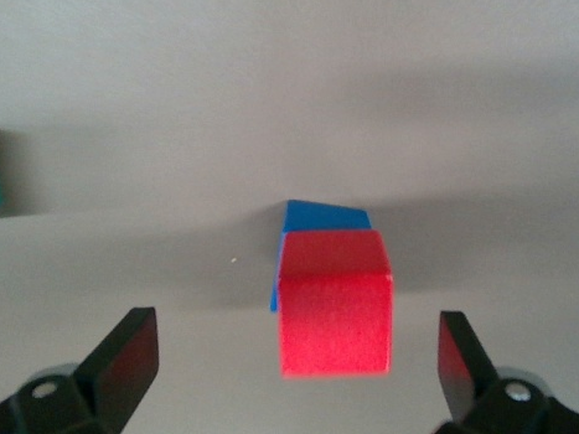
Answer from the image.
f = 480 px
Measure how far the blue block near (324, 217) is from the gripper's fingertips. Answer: 0.115 m
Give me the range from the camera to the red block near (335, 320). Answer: 0.204 m
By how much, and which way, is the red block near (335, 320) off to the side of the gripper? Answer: 0.011 m to the right
